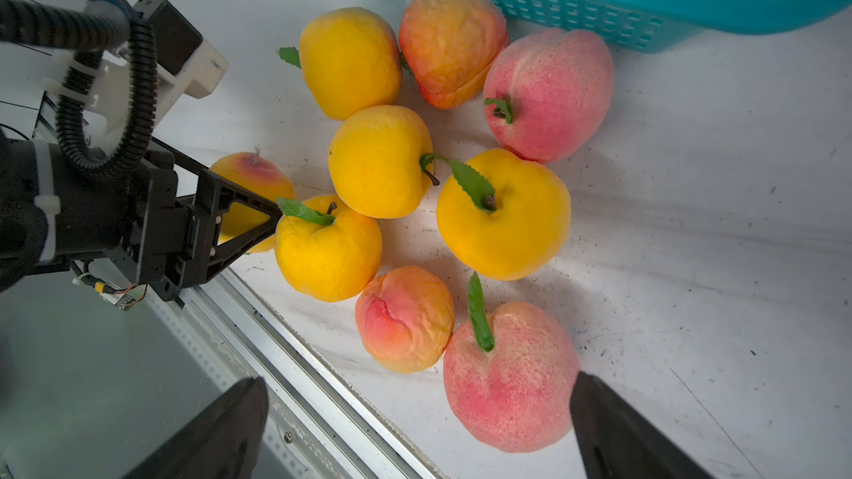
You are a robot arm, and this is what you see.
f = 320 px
in-hand camera vertical offset from the gripper axis to the pink peach at (550, 74): 0.074 m up
the pink peach at (550, 74) L/R of the fingertips: right
the pink peach at (550, 74) forward separation from the gripper tips along the gripper's axis: 0.118 m
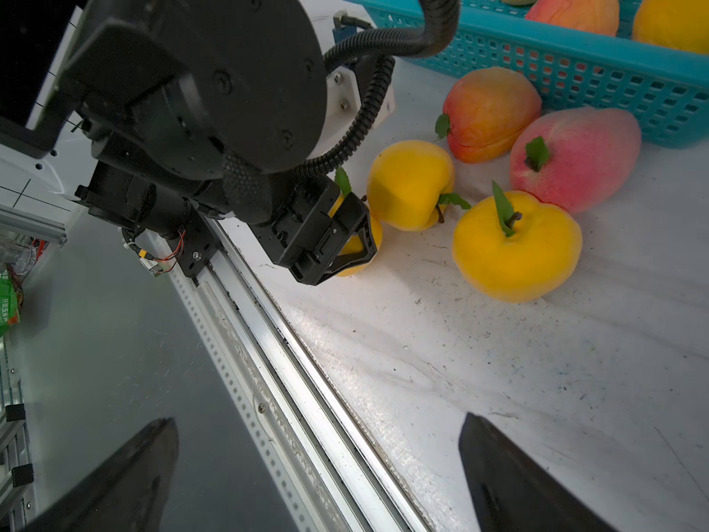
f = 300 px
in-hand camera vertical offset from the gripper axis to the pink-orange peach at (591, 139): 0.070 m up
the turquoise basket at (630, 72) L/R of the fingertips: right
the pink-orange peach at (591, 139) forward separation from the gripper tips along the gripper's axis: 0.146 m
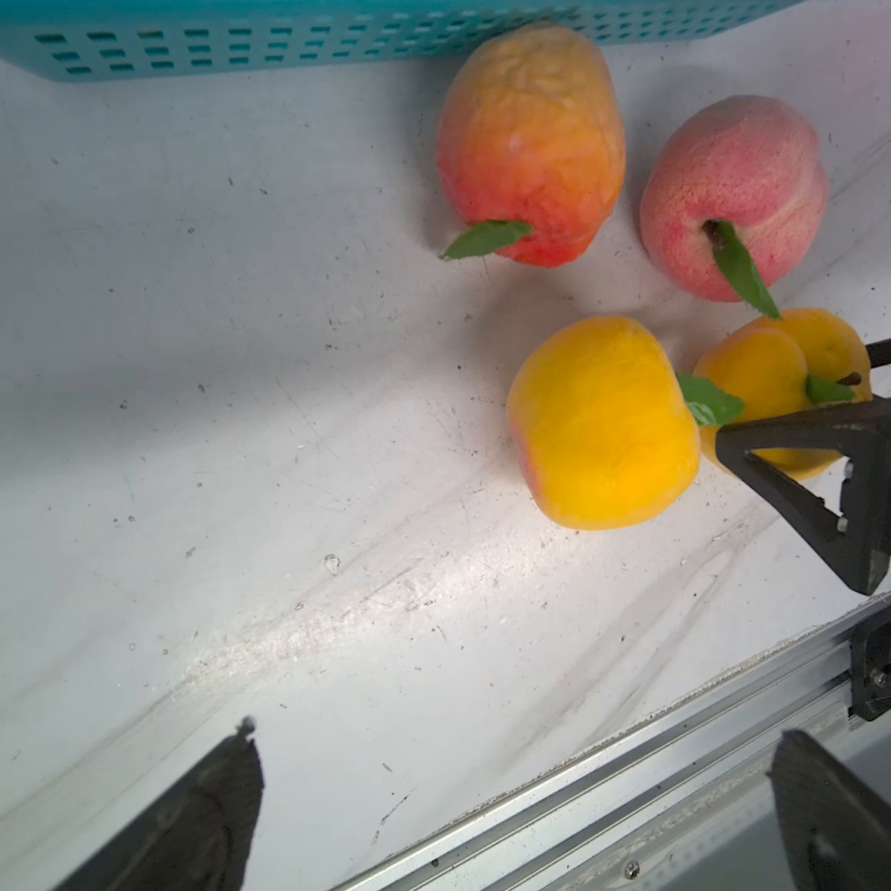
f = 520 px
in-hand camera vertical offset from the gripper axis to the reddish peach at (738, 168): 0.092 m up
the turquoise basket at (410, 34) L/R of the fingertips: left
the reddish peach at (738, 168) forward separation from the gripper tips along the gripper's axis: 0.154 m
